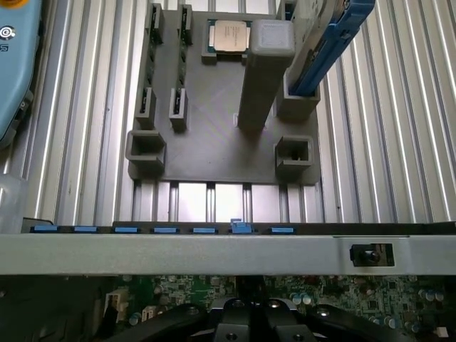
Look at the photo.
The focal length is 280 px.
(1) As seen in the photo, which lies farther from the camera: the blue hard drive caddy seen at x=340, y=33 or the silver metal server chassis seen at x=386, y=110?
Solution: the silver metal server chassis
